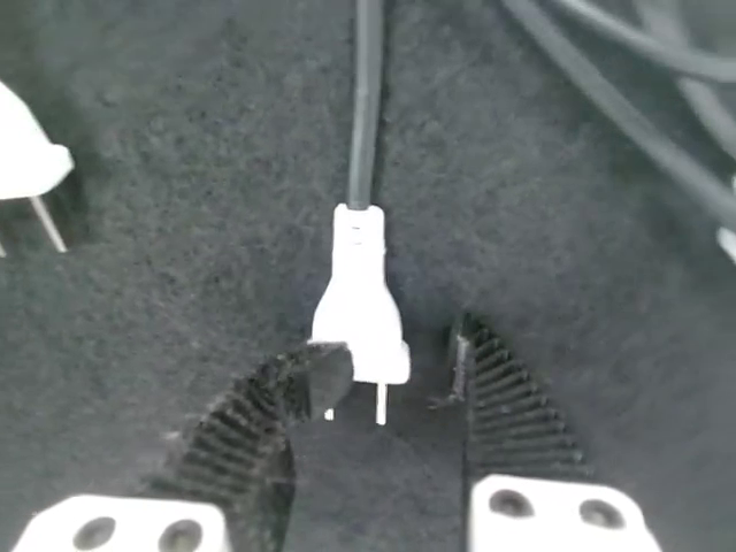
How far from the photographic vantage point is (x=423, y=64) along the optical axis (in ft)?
0.315

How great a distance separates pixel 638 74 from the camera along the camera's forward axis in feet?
0.310

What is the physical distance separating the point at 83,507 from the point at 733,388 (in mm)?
138

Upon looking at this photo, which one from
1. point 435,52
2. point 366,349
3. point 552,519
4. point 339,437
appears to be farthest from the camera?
point 339,437

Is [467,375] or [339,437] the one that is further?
[339,437]

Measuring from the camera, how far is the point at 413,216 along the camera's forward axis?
0.357 feet

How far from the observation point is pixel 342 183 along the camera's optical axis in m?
0.106

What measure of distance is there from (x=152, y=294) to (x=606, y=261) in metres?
0.101

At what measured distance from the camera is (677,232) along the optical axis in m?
0.108

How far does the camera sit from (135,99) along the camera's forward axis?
10.1cm

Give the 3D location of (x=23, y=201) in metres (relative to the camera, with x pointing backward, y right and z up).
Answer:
(-0.111, -0.072, 0.014)

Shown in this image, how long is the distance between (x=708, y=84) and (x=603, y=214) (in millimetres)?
29

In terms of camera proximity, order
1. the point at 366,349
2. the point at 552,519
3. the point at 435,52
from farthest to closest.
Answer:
the point at 366,349 → the point at 435,52 → the point at 552,519

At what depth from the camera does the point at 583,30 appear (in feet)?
0.302

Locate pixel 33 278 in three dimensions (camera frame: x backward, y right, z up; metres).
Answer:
(-0.120, -0.075, -0.002)

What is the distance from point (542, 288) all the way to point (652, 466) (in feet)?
0.208

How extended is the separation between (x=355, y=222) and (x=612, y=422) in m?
0.083

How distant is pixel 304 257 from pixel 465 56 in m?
0.051

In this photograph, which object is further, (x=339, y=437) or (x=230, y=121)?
(x=339, y=437)

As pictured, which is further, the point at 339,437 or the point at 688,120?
the point at 339,437

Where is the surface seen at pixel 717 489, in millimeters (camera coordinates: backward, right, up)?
(-139, 95, -59)

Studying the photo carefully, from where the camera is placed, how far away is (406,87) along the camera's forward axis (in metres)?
0.098

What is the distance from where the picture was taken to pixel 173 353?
127mm
